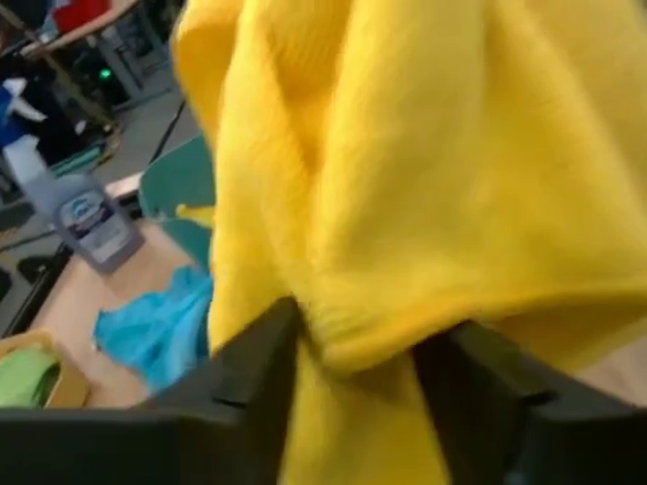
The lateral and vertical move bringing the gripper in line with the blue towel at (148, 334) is 8 inches left and 8 inches down.
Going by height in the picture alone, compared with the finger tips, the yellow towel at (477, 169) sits higher.
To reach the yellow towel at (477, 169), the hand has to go right.
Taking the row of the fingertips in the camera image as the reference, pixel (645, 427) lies below it.
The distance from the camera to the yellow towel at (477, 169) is 4 inches.
